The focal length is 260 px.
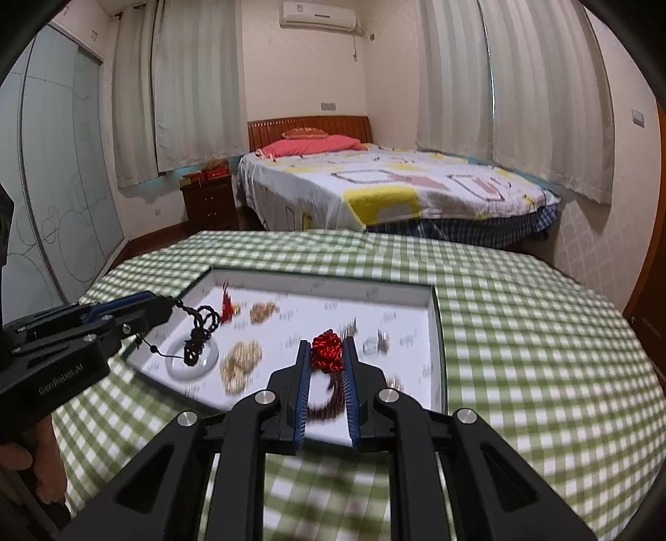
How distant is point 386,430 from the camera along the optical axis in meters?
0.06

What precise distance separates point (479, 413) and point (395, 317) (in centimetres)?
15.5

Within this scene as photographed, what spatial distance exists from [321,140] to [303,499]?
2350 mm

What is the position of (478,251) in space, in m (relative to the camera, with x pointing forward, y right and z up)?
(0.487, 0.341, 0.075)

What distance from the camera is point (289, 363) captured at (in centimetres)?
25.3

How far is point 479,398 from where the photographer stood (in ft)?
0.63

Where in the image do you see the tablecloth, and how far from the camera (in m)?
(520, 333), 0.252 m

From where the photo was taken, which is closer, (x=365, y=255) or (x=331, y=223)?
(x=365, y=255)

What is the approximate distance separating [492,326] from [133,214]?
281.8cm

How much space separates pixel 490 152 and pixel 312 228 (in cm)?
153.2

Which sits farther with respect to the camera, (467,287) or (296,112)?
(296,112)

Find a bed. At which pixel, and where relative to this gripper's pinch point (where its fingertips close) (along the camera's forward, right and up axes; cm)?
(395,187), offset (49.6, 18.8, 29.6)

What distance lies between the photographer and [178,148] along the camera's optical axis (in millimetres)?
1802

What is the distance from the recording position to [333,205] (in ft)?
1.97

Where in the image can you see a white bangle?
(210,362)

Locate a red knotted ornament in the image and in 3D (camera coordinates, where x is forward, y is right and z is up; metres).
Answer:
(327, 356), at (0.113, 0.001, -0.032)

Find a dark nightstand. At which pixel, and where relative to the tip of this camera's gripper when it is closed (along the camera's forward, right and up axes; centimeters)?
(208,200), offset (181.2, -99.9, 76.6)

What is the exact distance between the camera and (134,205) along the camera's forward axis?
1912 millimetres

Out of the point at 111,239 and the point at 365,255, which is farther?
the point at 111,239

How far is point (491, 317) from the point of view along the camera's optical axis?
0.28 meters

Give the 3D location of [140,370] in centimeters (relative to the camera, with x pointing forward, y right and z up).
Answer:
(20.0, -18.8, -8.7)

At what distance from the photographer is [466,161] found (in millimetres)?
1478
